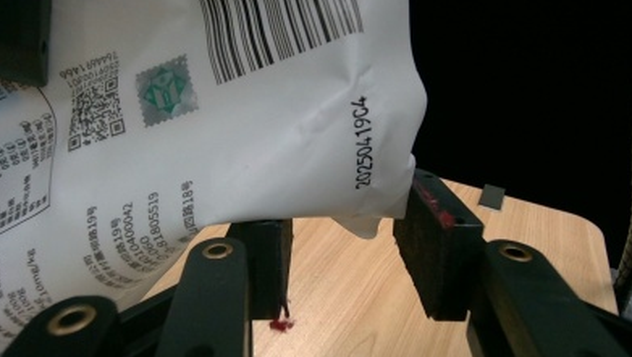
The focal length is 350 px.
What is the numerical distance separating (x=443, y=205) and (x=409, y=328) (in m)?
0.175

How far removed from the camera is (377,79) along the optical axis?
0.214 ft

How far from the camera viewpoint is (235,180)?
69mm

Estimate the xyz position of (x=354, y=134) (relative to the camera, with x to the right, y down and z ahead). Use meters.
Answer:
(0.007, -0.008, 0.067)

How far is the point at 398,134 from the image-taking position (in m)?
0.069

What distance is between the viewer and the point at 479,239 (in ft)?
0.226

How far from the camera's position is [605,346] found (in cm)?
4.6

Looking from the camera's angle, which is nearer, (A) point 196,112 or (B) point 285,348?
(A) point 196,112

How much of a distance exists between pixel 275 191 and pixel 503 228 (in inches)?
12.14

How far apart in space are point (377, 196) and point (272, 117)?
1.10 inches

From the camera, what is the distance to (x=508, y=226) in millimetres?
319

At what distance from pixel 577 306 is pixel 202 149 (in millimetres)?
71

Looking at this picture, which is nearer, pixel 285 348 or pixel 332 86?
pixel 332 86

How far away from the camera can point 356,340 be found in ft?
0.705

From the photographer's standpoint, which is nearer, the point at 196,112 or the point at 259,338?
the point at 196,112

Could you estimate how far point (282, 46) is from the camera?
0.220ft

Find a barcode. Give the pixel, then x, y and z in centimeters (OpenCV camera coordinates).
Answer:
[280,23], at (-0.7, -2.9, 6.6)

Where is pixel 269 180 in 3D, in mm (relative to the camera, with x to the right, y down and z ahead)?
(-9, 0, 68)
